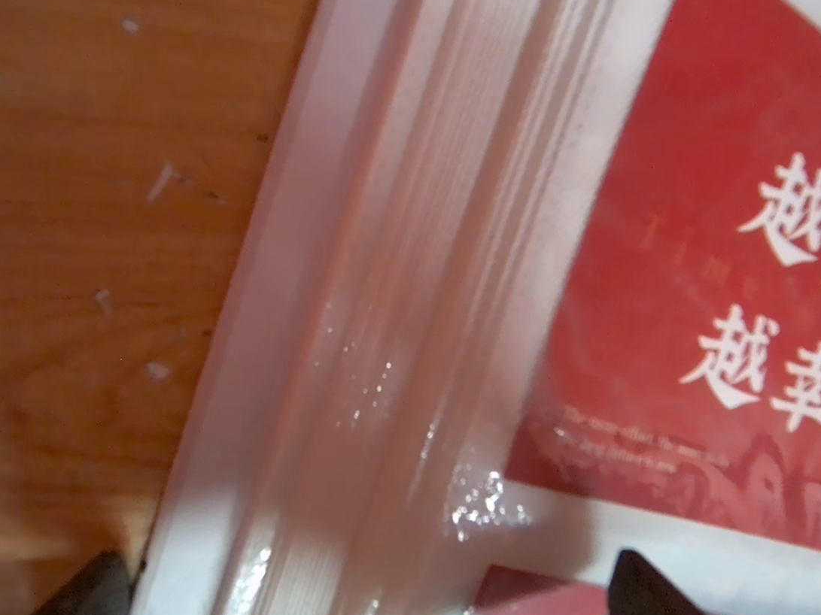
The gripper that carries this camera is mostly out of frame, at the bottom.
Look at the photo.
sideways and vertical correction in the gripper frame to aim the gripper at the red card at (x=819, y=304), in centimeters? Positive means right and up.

9.7, 3.8

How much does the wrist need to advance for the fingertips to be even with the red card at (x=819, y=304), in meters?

0.033

